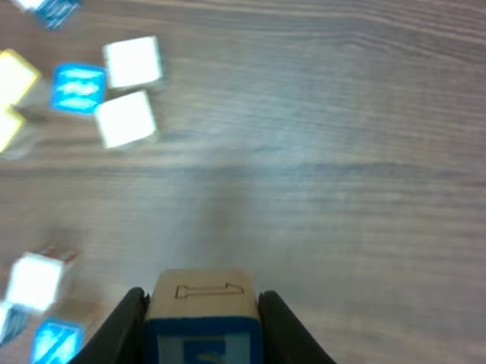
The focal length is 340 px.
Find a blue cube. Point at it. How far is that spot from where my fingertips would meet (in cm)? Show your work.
Where the fingertips would meet: pixel (213, 308), depth ≈ 9.5 cm
Blue cube: pixel (80, 79), depth ≈ 22.3 cm
Forward = object depth − fingertip depth = 22.3 − 9.5 = 12.8 cm
Right of the fingertips ≈ -8.9 cm
Down from the fingertips ≈ -10.5 cm
Straight-line distance = √(forward² + right² + down²) = √(12.8² + (-8.9)² + (-10.5)²) = 18.8 cm
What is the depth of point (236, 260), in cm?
25.2
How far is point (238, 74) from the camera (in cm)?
25.1
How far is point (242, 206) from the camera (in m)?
0.25
